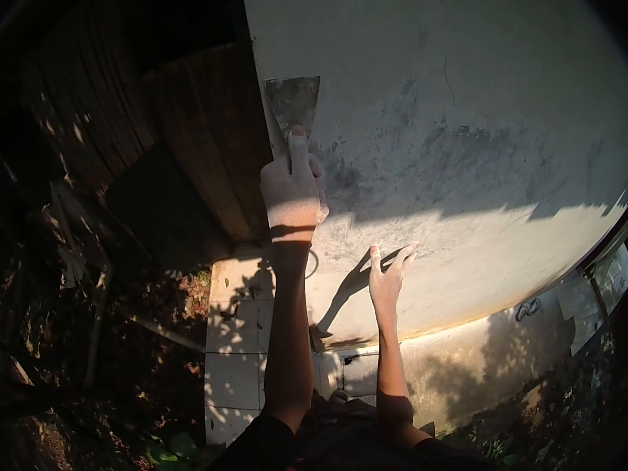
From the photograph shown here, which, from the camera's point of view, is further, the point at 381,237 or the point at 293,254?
the point at 381,237

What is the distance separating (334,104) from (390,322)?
372 mm

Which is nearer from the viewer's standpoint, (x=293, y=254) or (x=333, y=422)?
(x=293, y=254)

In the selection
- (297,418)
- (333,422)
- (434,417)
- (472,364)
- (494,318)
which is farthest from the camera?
(494,318)

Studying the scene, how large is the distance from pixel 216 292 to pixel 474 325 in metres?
2.06

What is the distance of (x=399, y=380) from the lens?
37.0 cm

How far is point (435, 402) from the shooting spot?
118.4cm

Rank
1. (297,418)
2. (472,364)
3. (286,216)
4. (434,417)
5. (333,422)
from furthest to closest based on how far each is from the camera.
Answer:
1. (472,364)
2. (434,417)
3. (333,422)
4. (297,418)
5. (286,216)

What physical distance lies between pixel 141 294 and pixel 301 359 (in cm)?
234.0

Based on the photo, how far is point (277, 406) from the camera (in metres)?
0.27

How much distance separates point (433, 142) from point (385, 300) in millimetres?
285

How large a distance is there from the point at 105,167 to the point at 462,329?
286.1 cm

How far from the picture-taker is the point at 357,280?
60.0 centimetres

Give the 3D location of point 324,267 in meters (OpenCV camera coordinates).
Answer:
(0.023, 0.070, 0.529)

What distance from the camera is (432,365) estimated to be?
135.0 cm

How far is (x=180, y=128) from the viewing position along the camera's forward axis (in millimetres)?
1092

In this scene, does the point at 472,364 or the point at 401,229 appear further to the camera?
the point at 472,364

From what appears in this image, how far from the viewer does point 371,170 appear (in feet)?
1.06

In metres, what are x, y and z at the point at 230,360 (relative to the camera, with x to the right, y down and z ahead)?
(-0.573, 0.868, 1.441)

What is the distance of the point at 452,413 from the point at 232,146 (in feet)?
7.38

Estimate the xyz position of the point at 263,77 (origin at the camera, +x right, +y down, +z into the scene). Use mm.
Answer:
(-50, -163, 206)

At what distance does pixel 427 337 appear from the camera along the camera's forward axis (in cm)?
145.4

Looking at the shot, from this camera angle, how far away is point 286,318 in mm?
254
